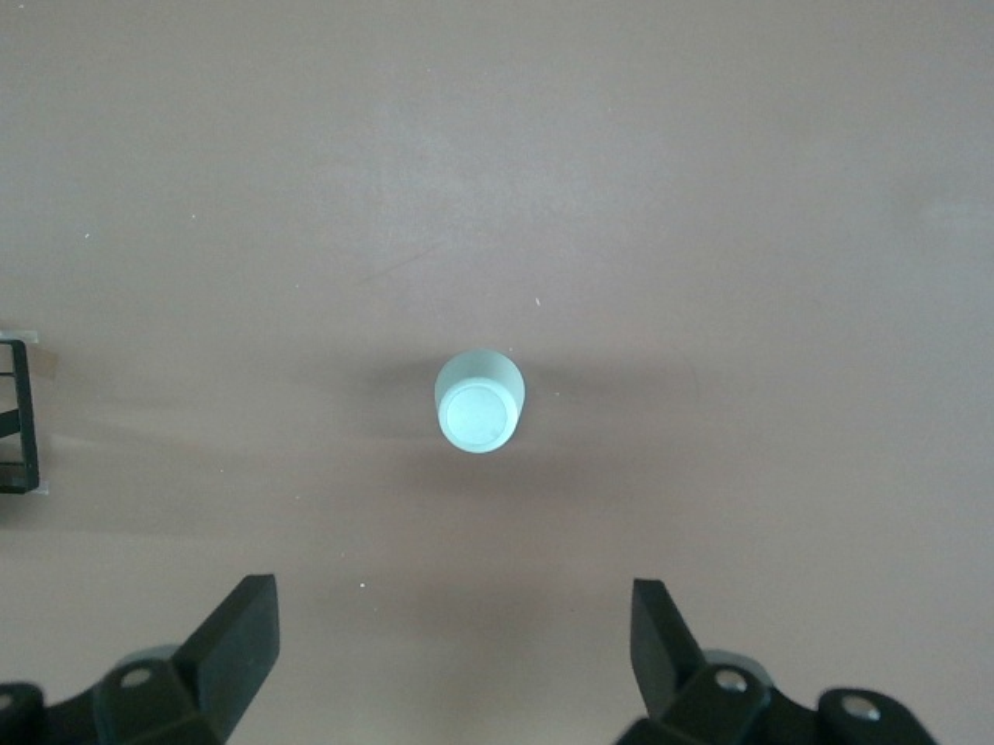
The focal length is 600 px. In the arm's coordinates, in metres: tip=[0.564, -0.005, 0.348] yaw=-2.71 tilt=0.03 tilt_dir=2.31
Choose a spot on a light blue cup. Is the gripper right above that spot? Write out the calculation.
Light blue cup: at (477, 387)
Where the gripper would land: (477, 404)
Offset right in the picture ≈ 0.000 m
Offset up in the picture ≈ 0.012 m
Picture right, in the arm's axes = (cos(yaw), sin(yaw)) = (cos(-2.71), sin(-2.71)) = (-0.908, -0.418)
Picture up, in the arm's axes = (-sin(yaw), cos(yaw)) = (0.418, -0.908)
Move = offset right · picture right + offset up · picture up = 0.000 · (-0.908, -0.418) + 0.012 · (0.418, -0.908) = (0.005, -0.011) m
New position = tip + move = (0.564, -0.005) + (0.005, -0.011) = (0.569, -0.016) m
Distance to move = √(0.005² + (-0.011)²) = 0.012 m
Lined up (within 0.02 m)? 0.012 < 0.02, so yes
